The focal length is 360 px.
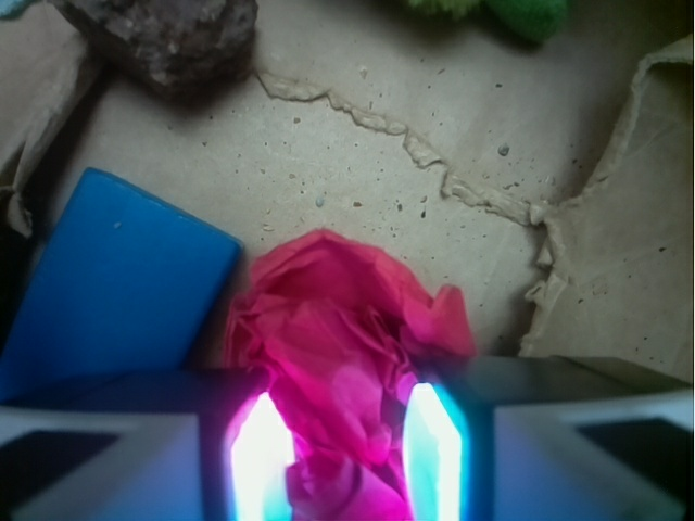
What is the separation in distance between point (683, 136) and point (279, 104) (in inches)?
3.82

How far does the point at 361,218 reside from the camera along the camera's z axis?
0.265ft

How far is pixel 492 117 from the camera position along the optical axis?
8.2 cm

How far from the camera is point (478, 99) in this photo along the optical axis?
0.081 meters

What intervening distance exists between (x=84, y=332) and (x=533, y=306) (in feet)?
0.310

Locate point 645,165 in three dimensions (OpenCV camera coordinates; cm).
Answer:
(7.4, -2.3, 7.7)

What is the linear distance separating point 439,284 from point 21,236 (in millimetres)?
89

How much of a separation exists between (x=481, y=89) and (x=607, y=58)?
3.6 cm

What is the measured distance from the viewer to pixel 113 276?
0.201ft

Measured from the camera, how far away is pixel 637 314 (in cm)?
8.6

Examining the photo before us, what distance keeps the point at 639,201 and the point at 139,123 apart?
0.115 metres

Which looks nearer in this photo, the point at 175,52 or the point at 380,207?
the point at 175,52

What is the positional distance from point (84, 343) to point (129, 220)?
23 mm

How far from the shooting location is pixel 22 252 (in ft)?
0.222

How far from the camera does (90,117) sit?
0.071m

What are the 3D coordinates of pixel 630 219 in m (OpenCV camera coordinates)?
(0.072, -0.011, 0.081)

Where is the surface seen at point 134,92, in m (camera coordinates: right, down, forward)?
(-0.041, -0.036, 0.072)

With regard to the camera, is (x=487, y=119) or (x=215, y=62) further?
(x=487, y=119)

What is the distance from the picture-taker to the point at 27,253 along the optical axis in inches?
2.68

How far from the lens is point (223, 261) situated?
0.212 ft
